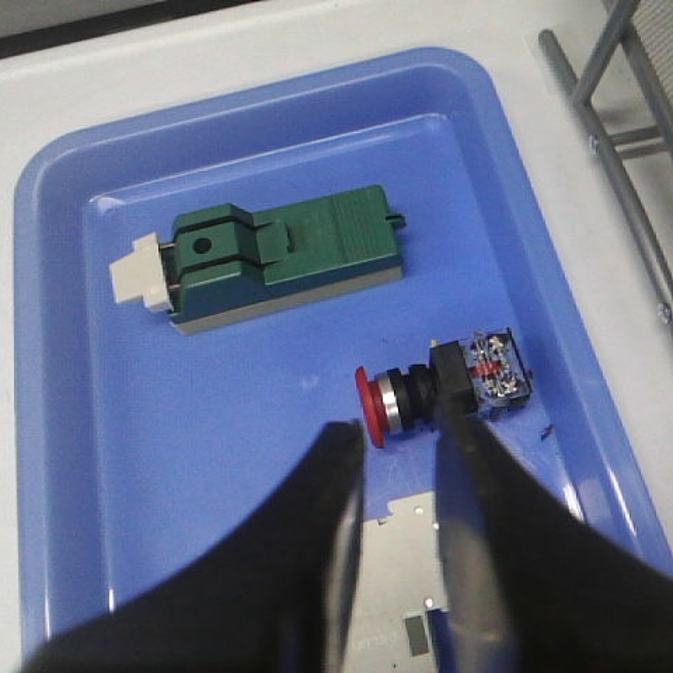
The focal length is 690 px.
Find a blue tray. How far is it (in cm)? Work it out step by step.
Pixel: (160, 433)
Edges: (18, 374), (575, 309)
Span in pixels = sqrt((575 - 18)^2 + (374 - 309)^2) = 561 px
True span: about 26.4 cm
Distance from the camera = focal length * true span / span in pixels = 690 * 26.4 / 561 = 32.5 cm
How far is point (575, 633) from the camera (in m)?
0.061
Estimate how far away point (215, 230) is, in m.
0.326
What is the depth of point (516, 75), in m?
0.408
